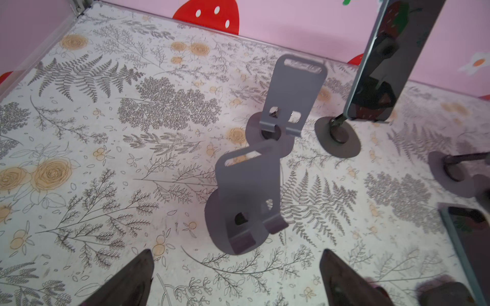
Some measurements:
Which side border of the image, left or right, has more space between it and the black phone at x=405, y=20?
left
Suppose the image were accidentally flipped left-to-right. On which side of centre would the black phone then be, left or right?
left
